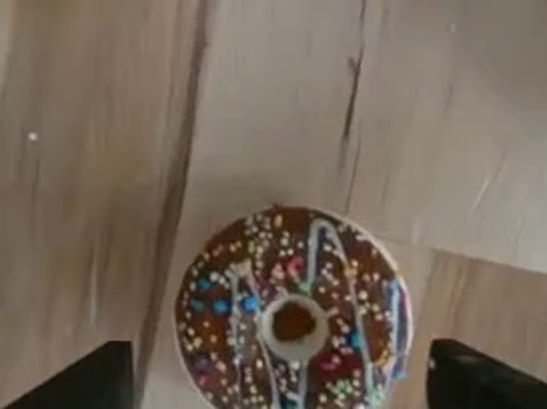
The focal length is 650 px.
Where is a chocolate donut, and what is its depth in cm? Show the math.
Pixel: (293, 311)
Edge pixels: (193, 376), (393, 267)
Size in the image = √((393 - 193)² + (376 - 267)²) = 228 px
True size ≈ 4.5 cm
Depth = focal length × true size / size in the image = 650 × 4.5 / 228 = 12.8 cm
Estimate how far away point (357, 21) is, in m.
0.138
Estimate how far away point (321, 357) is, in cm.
12.7
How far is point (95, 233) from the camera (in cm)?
14.9
